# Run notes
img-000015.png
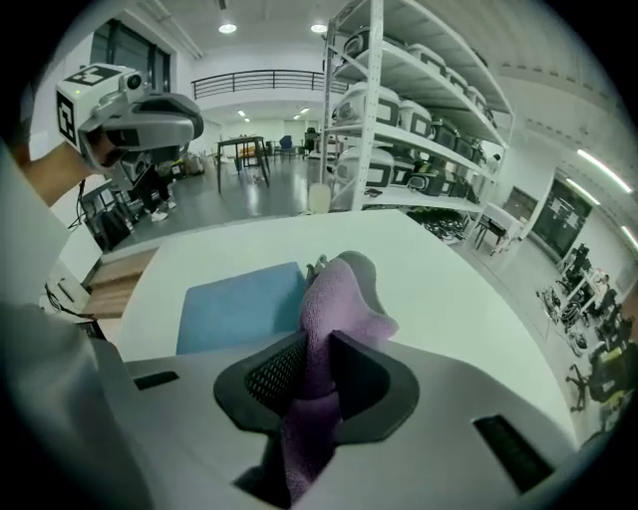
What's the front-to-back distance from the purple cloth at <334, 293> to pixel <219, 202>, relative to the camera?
158.9 centimetres
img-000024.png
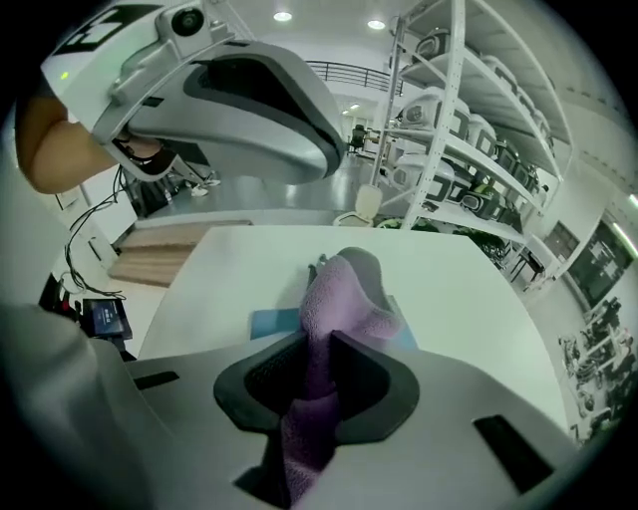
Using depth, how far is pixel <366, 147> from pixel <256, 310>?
609.4 centimetres
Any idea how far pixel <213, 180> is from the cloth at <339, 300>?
285.5 centimetres
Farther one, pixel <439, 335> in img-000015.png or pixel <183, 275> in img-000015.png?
pixel <183, 275> in img-000015.png
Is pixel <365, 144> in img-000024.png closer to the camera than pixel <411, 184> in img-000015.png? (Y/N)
N
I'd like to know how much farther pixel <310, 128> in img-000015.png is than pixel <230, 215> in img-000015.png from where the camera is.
308.9 centimetres
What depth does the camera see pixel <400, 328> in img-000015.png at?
14.3 centimetres
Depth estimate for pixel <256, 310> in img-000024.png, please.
14.5 centimetres
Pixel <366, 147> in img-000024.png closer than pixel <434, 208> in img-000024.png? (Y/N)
N
